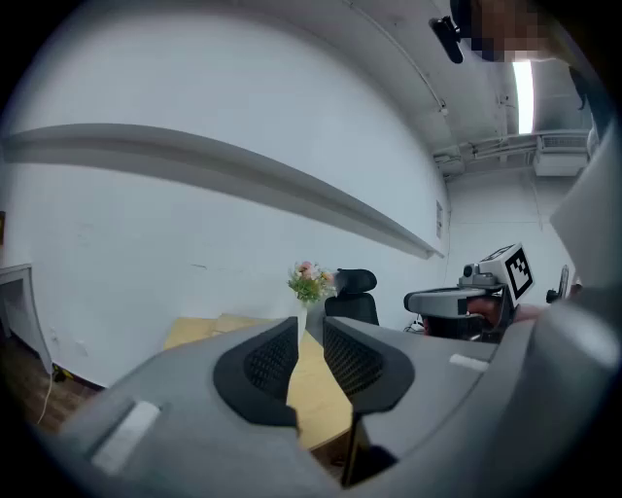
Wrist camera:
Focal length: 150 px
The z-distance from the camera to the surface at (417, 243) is 166.6 cm.
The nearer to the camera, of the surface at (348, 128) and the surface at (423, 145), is the surface at (348, 128).
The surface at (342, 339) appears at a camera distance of 8.6 cm.
